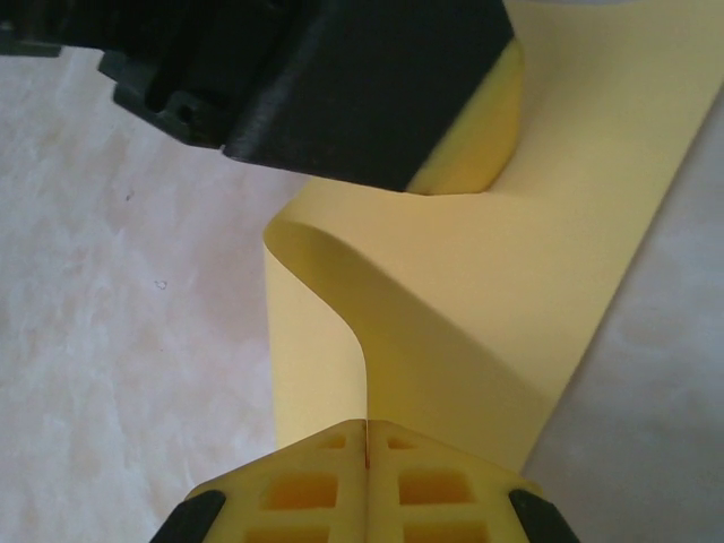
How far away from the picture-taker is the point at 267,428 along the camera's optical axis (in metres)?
0.135

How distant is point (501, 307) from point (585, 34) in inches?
3.06

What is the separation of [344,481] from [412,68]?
0.228ft

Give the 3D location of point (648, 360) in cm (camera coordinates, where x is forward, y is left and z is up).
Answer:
(9.3, -6.0, -1.8)

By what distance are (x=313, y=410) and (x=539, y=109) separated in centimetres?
10.3

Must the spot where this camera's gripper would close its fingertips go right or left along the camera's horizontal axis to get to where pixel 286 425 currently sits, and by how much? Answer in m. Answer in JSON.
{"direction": "left", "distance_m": 0.023}

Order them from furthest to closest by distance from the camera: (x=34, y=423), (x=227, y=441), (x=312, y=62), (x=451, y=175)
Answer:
(x=34, y=423), (x=227, y=441), (x=451, y=175), (x=312, y=62)

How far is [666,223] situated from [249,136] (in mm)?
90

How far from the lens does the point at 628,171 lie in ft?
0.342

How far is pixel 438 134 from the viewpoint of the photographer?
86mm

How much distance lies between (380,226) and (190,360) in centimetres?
8.5

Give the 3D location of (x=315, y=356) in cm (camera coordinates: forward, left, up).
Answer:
(13.0, 1.4, -2.4)

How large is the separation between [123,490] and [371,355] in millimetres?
110

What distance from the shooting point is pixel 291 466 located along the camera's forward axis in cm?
7.1

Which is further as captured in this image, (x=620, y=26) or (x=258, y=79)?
(x=620, y=26)

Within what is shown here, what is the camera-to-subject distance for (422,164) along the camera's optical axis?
89 millimetres

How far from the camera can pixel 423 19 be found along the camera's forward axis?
0.074m

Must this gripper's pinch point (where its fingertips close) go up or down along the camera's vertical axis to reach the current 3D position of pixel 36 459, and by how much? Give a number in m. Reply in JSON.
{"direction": "down", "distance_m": 0.043}

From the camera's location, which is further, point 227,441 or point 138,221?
point 138,221

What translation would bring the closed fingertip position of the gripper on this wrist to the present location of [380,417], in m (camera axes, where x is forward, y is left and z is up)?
(0.022, -0.004, -0.002)

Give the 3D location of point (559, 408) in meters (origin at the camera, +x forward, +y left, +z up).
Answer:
(0.098, -0.044, -0.030)

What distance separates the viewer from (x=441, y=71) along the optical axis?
3.16 inches

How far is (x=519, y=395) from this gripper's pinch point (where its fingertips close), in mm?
38

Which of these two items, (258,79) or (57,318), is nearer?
(258,79)

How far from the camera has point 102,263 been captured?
0.204 metres

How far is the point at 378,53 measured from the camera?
2.96 inches

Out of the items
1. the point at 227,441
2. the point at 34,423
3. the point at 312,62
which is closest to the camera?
the point at 312,62
